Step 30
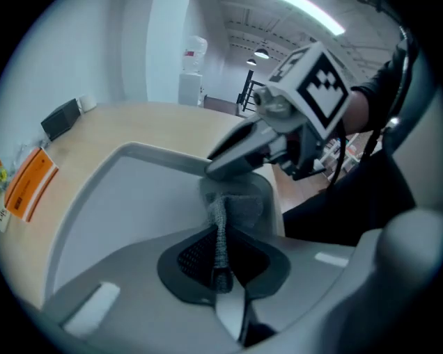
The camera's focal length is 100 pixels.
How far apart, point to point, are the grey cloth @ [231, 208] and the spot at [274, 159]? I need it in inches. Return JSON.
{"estimate_in": 3.0}

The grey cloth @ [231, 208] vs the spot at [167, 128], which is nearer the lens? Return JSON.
{"estimate": "grey cloth @ [231, 208]"}

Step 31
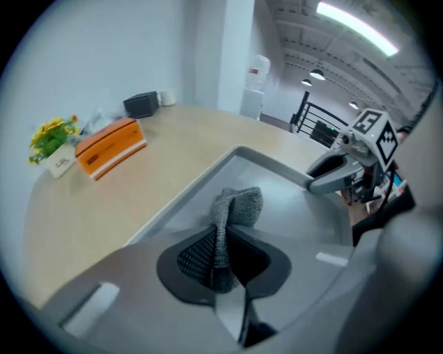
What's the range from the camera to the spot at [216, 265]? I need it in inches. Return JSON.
{"estimate_in": 3.4}

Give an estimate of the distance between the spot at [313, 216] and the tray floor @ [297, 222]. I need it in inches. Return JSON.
{"estimate_in": 1.6}

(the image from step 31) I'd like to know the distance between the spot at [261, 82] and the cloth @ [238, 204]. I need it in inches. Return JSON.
{"estimate_in": 64.5}

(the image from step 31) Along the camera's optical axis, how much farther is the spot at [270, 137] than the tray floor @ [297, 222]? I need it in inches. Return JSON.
{"estimate_in": 7.7}

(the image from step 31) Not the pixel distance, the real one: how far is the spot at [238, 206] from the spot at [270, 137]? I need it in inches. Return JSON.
{"estimate_in": 11.8}

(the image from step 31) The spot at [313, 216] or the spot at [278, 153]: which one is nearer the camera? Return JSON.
{"estimate": "spot at [313, 216]"}

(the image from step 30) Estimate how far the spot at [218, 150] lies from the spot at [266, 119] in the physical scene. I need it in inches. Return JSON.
{"estimate_in": 3.4}

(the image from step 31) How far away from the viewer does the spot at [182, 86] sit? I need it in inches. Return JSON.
{"estimate_in": 25.6}

